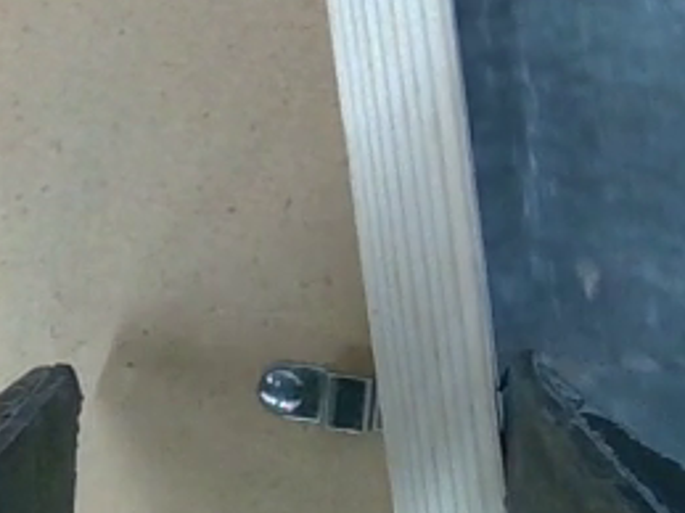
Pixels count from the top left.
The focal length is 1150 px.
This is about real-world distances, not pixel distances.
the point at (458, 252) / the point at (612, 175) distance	2.5 centimetres
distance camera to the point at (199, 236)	16.8 centimetres
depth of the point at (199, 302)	16.9 centimetres
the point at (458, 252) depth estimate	15.4 centimetres
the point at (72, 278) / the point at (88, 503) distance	3.5 centimetres
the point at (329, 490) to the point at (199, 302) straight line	3.4 centimetres
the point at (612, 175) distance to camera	16.0 centimetres
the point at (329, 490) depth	17.0 centimetres
